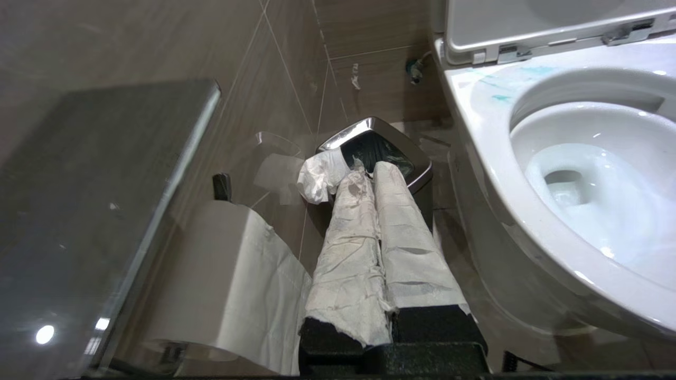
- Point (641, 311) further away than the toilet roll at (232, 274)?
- yes
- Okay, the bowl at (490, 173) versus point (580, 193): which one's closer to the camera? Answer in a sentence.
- The bowl at (490, 173) is in front.
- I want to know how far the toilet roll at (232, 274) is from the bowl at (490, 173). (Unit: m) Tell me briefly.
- Straight line: 0.385 m.
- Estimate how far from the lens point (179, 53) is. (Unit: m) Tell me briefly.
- About 0.337 m from the camera.
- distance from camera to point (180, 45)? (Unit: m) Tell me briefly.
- About 0.339 m.
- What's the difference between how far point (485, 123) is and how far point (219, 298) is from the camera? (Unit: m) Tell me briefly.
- Looks like 0.306 m.
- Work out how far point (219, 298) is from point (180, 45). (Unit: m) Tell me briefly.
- Estimated: 0.253 m.
